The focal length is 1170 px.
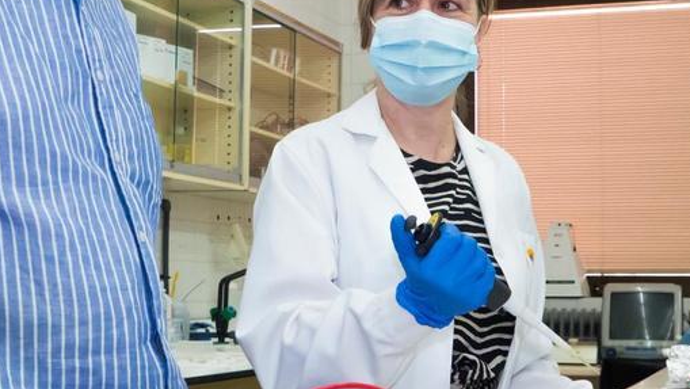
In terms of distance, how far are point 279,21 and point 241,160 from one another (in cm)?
69

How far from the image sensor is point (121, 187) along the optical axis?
1207 millimetres

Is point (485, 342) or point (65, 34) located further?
point (485, 342)

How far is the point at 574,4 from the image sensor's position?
5.59m

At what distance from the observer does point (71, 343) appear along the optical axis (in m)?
1.08

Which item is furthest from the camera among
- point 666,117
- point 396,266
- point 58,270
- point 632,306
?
point 666,117

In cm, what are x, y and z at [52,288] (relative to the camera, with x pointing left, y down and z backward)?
(26, 8, -108)

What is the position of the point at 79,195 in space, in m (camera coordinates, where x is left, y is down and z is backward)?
(0.25, 0.00, -1.13)

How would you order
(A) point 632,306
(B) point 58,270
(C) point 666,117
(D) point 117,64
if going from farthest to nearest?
(C) point 666,117 → (A) point 632,306 → (D) point 117,64 → (B) point 58,270

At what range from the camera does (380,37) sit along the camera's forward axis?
5.75ft

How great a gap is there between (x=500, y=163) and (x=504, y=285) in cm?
47

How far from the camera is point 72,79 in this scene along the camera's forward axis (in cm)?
117

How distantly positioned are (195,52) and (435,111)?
92.6 inches

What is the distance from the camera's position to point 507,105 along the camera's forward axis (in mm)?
5700

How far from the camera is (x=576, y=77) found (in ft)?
18.4

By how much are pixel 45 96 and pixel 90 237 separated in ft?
0.46

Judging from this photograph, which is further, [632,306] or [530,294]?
[632,306]

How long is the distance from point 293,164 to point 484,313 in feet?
1.11

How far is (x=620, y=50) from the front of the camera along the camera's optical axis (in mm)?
5536

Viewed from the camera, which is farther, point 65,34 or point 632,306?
point 632,306

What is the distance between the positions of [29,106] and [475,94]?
4768 millimetres

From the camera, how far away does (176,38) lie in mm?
3909

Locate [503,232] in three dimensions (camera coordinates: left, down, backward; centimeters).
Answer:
(-23, 6, -171)
